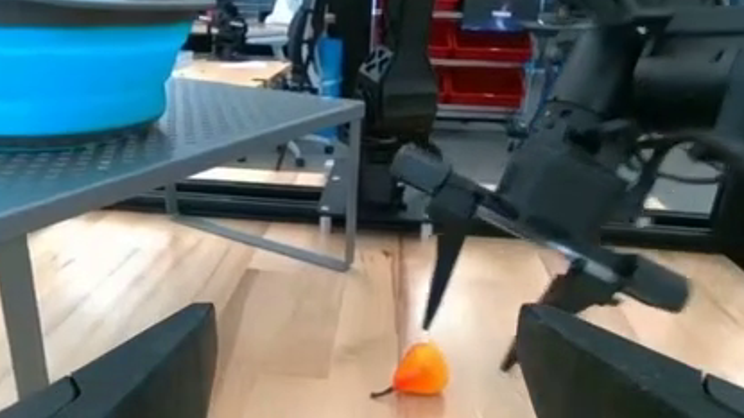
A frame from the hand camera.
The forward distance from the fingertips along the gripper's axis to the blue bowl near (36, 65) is 19.3 cm.
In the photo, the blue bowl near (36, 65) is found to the left of the gripper.
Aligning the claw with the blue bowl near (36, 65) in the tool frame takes 14.7 cm to the left and 3.6 cm up.
